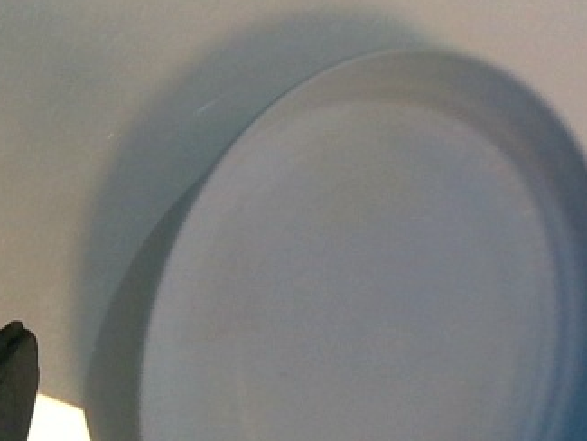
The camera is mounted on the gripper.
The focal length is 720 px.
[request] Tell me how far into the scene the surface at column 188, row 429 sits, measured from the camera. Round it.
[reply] 21 centimetres.
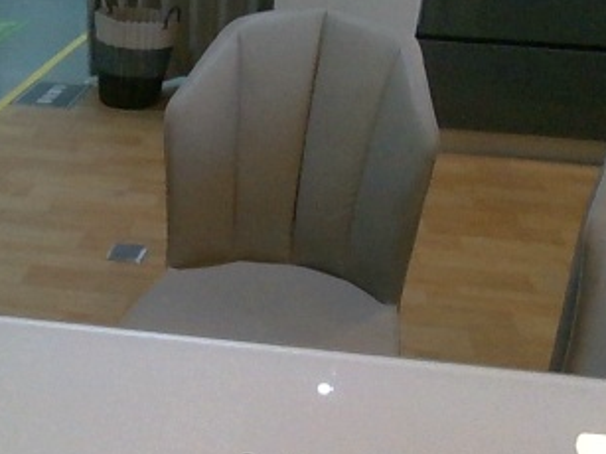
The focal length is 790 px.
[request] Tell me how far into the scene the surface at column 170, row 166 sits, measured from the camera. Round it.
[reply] 114 centimetres.
